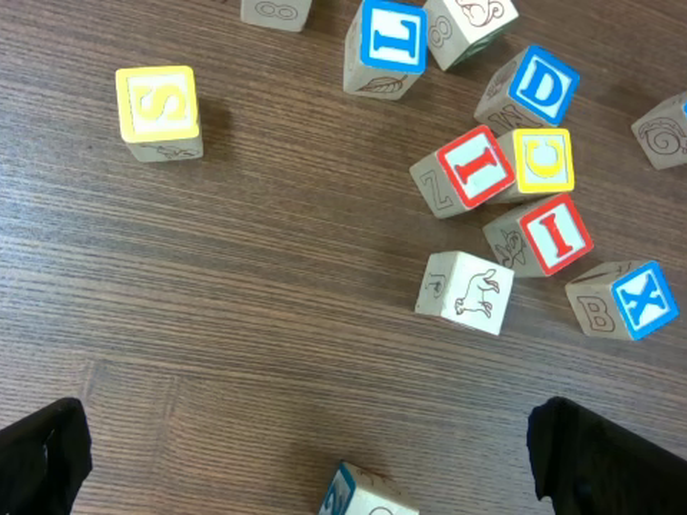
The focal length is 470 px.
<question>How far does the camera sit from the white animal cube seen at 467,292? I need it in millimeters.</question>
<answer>Depth: 203 mm.</answer>
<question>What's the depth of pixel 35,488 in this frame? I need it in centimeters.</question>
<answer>7.5 cm or so.</answer>
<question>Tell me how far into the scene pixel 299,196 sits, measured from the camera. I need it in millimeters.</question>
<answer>The depth is 219 mm.</answer>
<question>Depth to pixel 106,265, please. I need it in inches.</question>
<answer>7.8 in.</answer>
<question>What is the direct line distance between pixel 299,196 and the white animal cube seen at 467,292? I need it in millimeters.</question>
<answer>It's about 87 mm.</answer>
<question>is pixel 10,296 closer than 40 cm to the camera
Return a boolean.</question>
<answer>true</answer>
